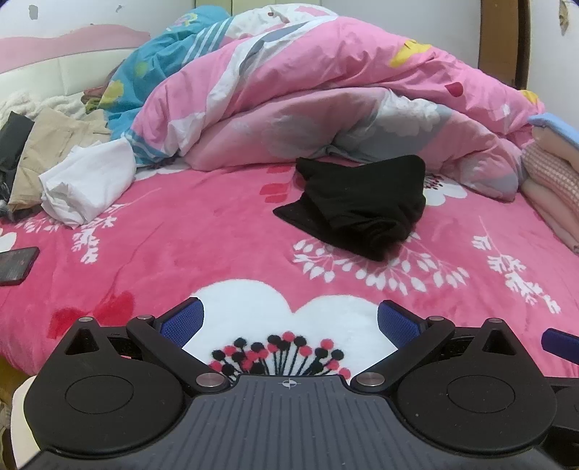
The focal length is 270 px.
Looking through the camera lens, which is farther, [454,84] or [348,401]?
[454,84]

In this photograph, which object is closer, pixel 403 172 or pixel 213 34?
pixel 403 172

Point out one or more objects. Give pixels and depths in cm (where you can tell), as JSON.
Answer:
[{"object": "crumpled black garment", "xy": [362, 202], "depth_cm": 30.3}, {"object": "pink flowered blanket", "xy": [203, 253], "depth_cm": 29.4}, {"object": "phone", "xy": [16, 265]}, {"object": "white garment", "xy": [86, 184], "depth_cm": 36.0}]

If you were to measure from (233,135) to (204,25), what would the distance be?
516mm

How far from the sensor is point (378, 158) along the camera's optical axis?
0.531 meters

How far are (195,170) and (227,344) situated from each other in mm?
408

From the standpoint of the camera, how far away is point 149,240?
1.008ft

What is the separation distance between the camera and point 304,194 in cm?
39.0

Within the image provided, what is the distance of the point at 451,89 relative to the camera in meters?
0.435

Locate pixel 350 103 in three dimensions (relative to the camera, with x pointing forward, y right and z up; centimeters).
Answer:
(45.1, 11.1, 24.8)

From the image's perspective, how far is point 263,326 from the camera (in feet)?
0.718

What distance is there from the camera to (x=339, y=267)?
28.2 cm

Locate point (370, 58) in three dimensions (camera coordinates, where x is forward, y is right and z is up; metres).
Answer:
(0.421, 0.153, 0.343)

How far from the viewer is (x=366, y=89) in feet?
1.460

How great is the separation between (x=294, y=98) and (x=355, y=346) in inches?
16.83

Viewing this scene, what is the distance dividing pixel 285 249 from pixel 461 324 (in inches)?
8.06

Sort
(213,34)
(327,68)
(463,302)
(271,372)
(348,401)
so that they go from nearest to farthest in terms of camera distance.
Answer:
1. (348,401)
2. (271,372)
3. (463,302)
4. (327,68)
5. (213,34)

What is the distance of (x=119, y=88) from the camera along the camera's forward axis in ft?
1.932
